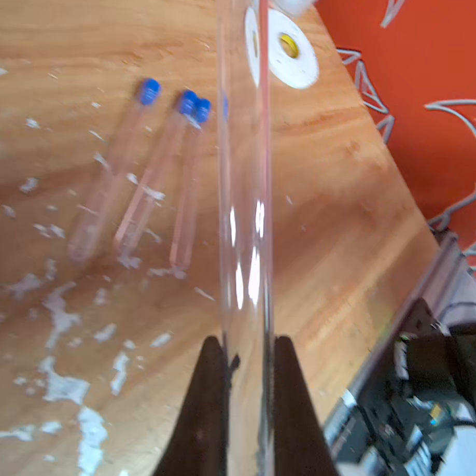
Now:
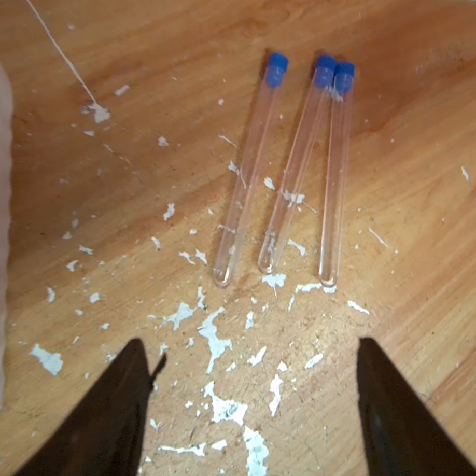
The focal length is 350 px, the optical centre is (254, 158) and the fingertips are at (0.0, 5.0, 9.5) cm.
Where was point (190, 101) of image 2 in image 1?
[65, 97]
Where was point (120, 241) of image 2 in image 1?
out of view
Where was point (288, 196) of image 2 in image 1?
[149, 192]
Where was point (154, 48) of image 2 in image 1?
[37, 48]
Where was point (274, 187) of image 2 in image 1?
[136, 182]
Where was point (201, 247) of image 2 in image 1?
[59, 223]
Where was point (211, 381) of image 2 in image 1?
[50, 356]
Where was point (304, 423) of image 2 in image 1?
[146, 402]
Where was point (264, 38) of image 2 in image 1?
[139, 68]
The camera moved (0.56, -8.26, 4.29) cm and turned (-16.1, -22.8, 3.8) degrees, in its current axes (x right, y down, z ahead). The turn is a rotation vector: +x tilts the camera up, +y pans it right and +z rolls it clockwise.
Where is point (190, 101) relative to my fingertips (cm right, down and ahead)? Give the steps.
In image 1: (65, 97)
Lens distortion: small
Without the rotation = (65, 97) rotated by (16.1, 22.8, -3.8) degrees = (206, 10)
Shift in y = 10 - 101 = -91 px
Pixels from centre = 10 - 158 = -148 px
Depth = (focal length * move down - pixels from centre * move ahead) / shift = (350 * (-8.26) - (-148) * 4.29) / (-91) = (-2891 - (-634.92)) / (-91) = -2256.08 / (-91) = 24.8 cm
Right of the camera ~ -4.6 cm
Down from the camera ~ -3.8 cm
Offset = (right, down, depth) - fingertips = (-4.6, -3.8, 24.8) - (0.0, 5.0, 9.5) = (-4.6, -8.8, 15.3) cm
Between the fingers? no
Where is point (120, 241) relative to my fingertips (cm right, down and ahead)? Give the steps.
In image 1: out of view, so can't triangulate
Depth by eye ~ 22.0 cm
Right of the camera ~ -8.5 cm
Down from the camera ~ 4.9 cm
Offset = (right, down, depth) - fingertips = (-8.5, 4.9, 22.0) - (0.0, 5.0, 9.5) = (-8.5, -0.1, 12.5) cm
Between the fingers? no
